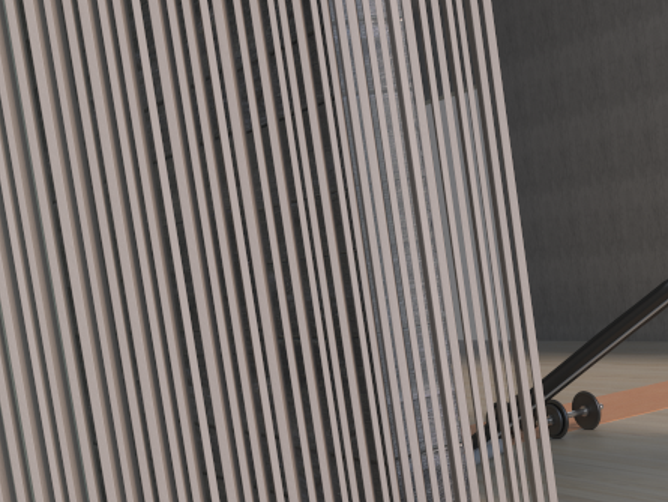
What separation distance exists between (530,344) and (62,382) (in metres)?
0.92

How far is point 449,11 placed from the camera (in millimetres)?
2591

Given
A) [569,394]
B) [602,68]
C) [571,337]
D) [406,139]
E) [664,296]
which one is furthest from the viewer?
[571,337]

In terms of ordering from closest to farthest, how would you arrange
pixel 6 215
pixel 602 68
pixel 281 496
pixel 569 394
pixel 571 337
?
1. pixel 6 215
2. pixel 281 496
3. pixel 569 394
4. pixel 602 68
5. pixel 571 337

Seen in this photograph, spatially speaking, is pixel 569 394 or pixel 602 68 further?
pixel 602 68

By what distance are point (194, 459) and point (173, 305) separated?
27 centimetres

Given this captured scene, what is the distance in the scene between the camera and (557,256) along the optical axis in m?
9.90

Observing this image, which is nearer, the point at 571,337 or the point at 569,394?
the point at 569,394

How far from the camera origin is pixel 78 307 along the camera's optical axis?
89.3 inches

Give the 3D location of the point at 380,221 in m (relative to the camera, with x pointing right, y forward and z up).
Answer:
(0.09, 2.51, 0.05)

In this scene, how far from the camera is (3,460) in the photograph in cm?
223

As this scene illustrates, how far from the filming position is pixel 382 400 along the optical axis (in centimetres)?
249

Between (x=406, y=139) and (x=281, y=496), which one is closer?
(x=281, y=496)

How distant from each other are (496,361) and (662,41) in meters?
6.38

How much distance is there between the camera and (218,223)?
2378 millimetres

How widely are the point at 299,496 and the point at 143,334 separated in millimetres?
417

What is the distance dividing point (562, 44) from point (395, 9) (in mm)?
7218

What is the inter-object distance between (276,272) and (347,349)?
0.64 ft

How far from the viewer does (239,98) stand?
8.00ft

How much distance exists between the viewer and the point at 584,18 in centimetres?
924

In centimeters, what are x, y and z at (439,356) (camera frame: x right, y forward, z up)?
(20, 255, -20)

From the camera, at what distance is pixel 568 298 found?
32.3 ft

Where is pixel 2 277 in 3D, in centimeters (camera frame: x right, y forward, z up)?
(-53, 222, -5)
